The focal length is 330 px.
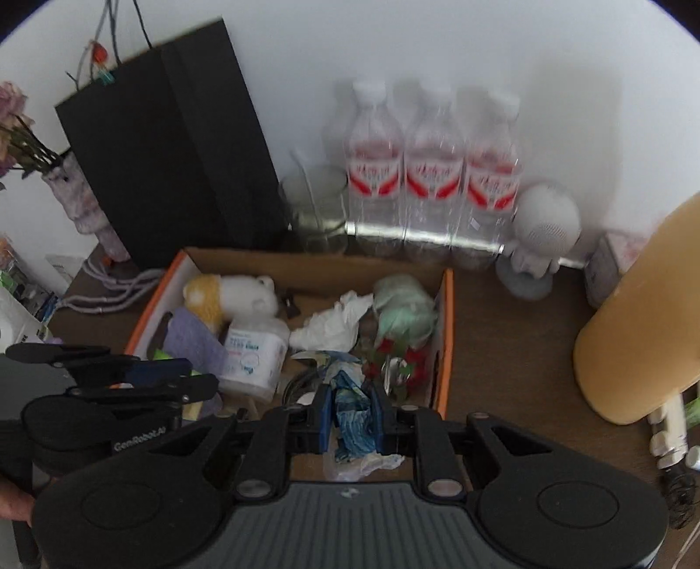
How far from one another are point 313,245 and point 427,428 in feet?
1.13

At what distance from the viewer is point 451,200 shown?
0.32m

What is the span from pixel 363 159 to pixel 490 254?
7.73 inches

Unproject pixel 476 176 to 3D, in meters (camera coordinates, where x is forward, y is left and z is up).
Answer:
(0.286, -0.123, 0.137)

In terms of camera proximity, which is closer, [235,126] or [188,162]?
[188,162]

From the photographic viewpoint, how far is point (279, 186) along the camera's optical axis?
376mm

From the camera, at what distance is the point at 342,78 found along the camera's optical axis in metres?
0.27

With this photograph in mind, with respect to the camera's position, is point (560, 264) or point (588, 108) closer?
point (588, 108)

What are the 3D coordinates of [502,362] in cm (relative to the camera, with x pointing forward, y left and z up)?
(32.5, -16.3, -5.2)

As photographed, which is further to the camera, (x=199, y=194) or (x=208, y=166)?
(x=199, y=194)

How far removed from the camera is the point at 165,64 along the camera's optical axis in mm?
176

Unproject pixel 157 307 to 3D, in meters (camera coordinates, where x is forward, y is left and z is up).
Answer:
(0.336, 0.229, 0.008)

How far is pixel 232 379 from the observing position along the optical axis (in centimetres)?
29.9

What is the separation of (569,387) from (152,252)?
0.58 meters

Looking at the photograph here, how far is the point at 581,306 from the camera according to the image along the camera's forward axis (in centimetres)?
35.0

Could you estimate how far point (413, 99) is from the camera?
276 mm

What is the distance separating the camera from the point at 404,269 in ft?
1.06

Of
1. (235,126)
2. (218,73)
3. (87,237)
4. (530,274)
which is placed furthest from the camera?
(87,237)

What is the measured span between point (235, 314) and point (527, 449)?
331 millimetres

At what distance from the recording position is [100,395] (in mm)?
136

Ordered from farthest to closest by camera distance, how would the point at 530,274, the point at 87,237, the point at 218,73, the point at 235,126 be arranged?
the point at 87,237, the point at 530,274, the point at 235,126, the point at 218,73

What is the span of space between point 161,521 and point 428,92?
334 mm

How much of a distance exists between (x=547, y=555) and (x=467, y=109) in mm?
350
